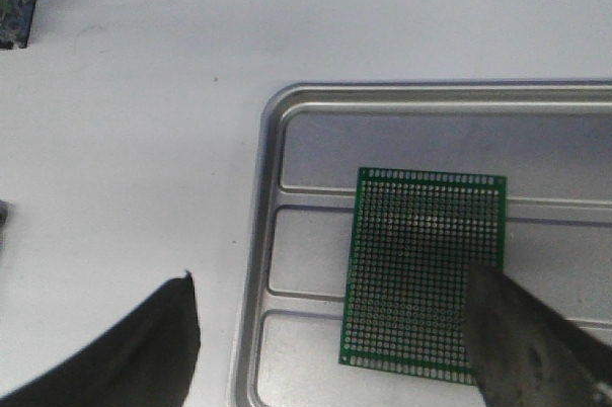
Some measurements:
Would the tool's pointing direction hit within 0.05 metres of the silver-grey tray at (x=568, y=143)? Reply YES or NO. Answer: NO.
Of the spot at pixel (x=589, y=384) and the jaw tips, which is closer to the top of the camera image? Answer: The jaw tips.
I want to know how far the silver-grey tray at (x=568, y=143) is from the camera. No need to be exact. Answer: 0.20 metres.
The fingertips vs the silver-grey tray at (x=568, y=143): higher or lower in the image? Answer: Lower.
